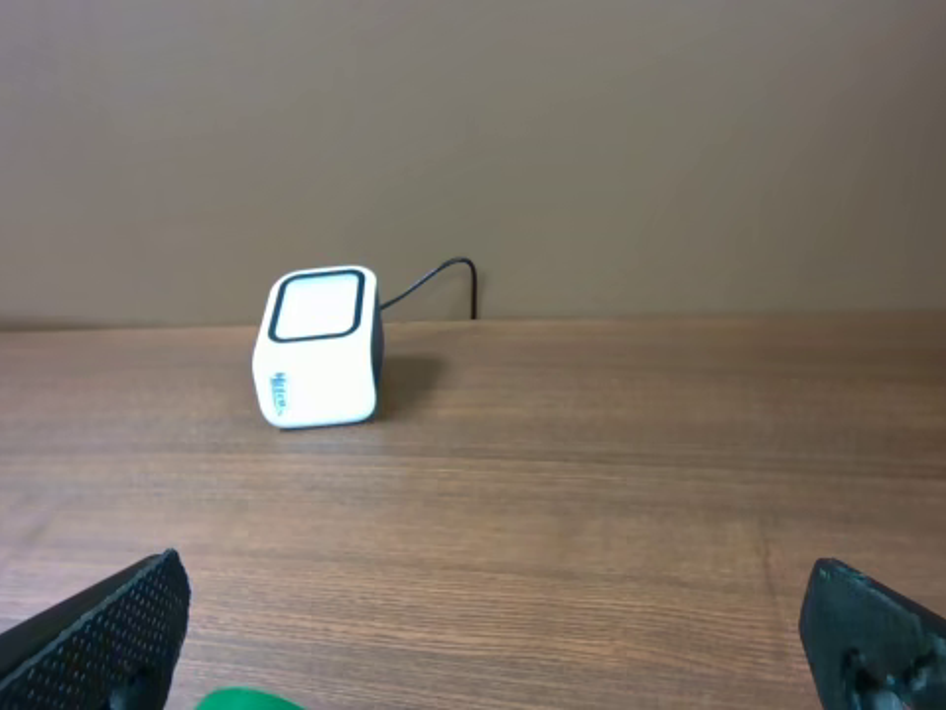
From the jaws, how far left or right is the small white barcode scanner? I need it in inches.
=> Left: 5.2 inches
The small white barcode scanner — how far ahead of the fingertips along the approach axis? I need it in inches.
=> Roughly 14.2 inches
